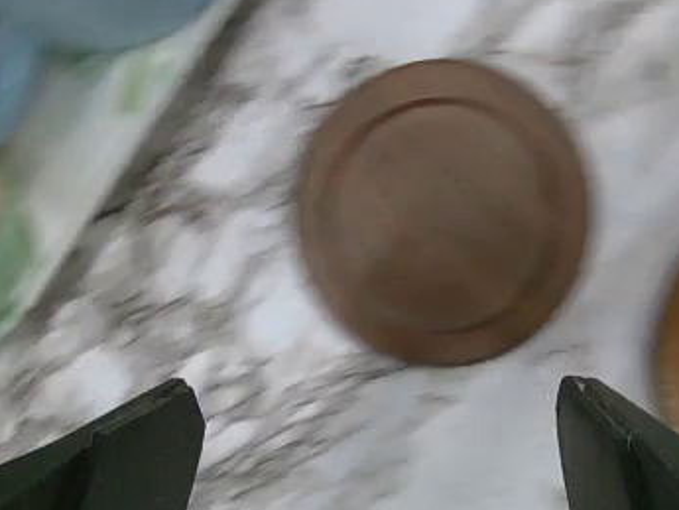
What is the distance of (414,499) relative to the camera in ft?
0.777

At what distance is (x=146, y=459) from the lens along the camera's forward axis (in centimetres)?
12.2

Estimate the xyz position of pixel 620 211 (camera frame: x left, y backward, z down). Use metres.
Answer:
(-0.083, -0.221, -0.013)

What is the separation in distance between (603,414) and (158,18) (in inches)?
6.75

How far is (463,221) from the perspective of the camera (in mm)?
225

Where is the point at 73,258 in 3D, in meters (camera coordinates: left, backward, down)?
(0.085, -0.256, 0.002)

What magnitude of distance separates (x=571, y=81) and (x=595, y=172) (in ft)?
0.089

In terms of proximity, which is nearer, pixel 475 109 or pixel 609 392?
pixel 609 392

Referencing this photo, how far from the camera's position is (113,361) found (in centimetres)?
25.5

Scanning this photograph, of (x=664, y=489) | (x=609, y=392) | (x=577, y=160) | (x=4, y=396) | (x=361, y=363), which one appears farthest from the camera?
(x=4, y=396)

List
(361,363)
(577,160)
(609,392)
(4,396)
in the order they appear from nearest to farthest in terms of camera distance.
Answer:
(609,392) → (577,160) → (361,363) → (4,396)

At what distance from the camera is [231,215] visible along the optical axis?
0.245 m

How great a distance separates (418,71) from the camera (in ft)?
0.739

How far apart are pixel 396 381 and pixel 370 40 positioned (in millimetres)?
103

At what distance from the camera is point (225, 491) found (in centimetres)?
25.0

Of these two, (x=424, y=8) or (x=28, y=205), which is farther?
(x=28, y=205)

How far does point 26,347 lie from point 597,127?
193 mm

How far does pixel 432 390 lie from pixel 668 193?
0.300 ft

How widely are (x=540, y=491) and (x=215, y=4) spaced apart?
0.174 metres

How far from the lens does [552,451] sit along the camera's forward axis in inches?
8.96

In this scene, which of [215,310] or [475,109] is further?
[215,310]

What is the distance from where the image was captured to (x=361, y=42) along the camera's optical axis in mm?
235

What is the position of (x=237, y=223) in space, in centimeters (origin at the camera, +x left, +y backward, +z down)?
(3.1, -24.5, -0.9)
